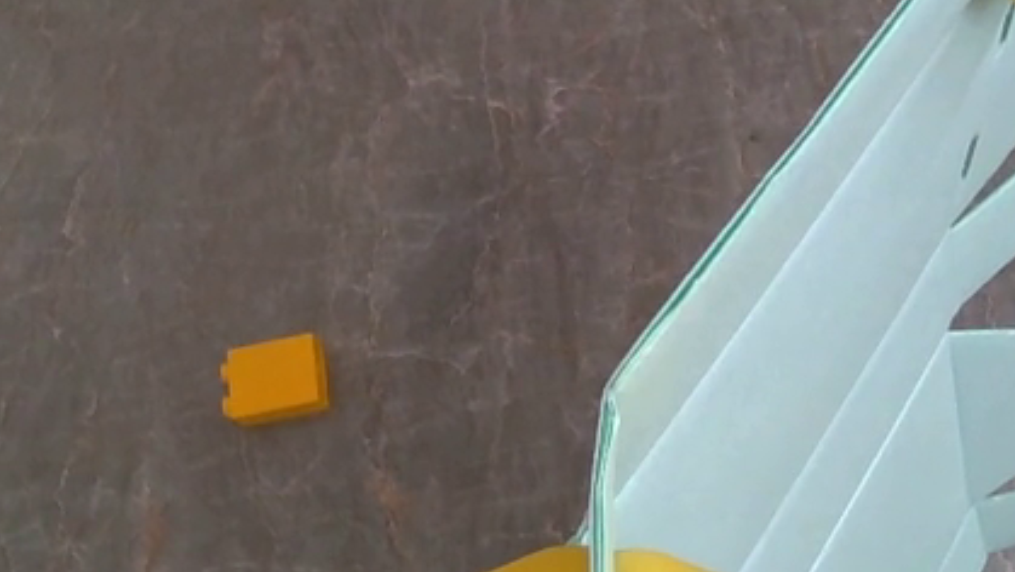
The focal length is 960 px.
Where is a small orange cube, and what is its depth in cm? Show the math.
Pixel: (277, 379)
Edges: (224, 389), (328, 370)
Span in pixels = √((328 − 224)² + (389 − 370)²) = 106 px
True span ≈ 4.5 cm
Depth = focal length × true span ÷ span in pixels = 960 × 4.5 ÷ 106 = 40.8 cm
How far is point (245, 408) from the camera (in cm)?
40.7
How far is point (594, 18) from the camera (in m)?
0.504
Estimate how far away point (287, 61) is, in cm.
50.0
